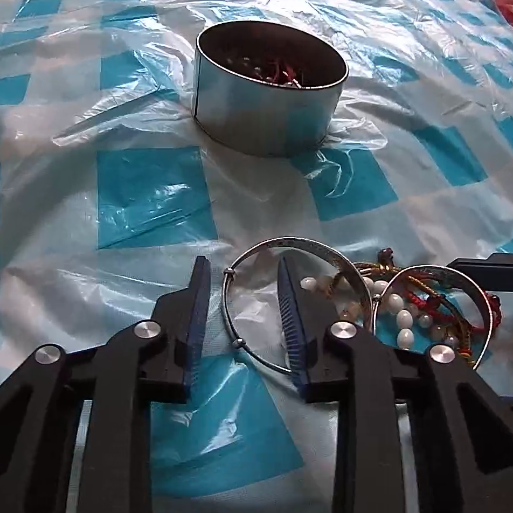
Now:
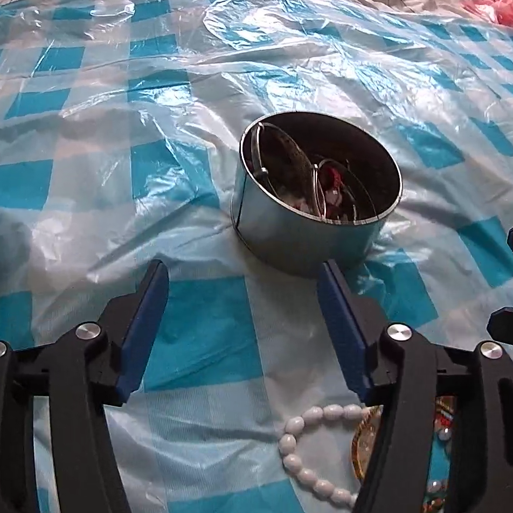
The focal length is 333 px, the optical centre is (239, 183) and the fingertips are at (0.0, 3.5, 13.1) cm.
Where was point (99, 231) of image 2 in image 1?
[67, 113]
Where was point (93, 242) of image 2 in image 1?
[60, 120]
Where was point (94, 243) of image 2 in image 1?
[61, 121]
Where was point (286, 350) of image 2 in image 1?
[240, 213]
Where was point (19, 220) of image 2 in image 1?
out of view
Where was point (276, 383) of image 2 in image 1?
[230, 244]
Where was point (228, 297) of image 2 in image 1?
[182, 164]
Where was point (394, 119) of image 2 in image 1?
[349, 43]
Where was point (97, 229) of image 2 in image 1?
[65, 112]
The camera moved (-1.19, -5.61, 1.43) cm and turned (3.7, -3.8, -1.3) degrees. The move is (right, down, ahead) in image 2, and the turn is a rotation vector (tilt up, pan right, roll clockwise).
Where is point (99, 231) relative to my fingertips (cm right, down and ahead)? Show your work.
Match in image 1: (67, 113)
Lens distortion: too large to triangulate
Depth: about 16.3 cm
Right of the camera: about -7.4 cm
Down from the camera: about 2.5 cm
Offset = (right, down, depth) - fingertips = (-7.4, 2.5, 16.3) - (0.0, 3.5, 13.1) = (-7.4, -1.0, 3.2) cm
Between the fingers? no
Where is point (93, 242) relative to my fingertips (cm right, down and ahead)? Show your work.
Match in image 1: (60, 120)
Lens distortion: too large to triangulate
Depth: about 15.6 cm
Right of the camera: about -7.4 cm
Down from the camera: about 3.0 cm
Offset = (right, down, depth) - fingertips = (-7.4, 3.0, 15.6) - (0.0, 3.5, 13.1) = (-7.4, -0.5, 2.5) cm
Between the fingers? no
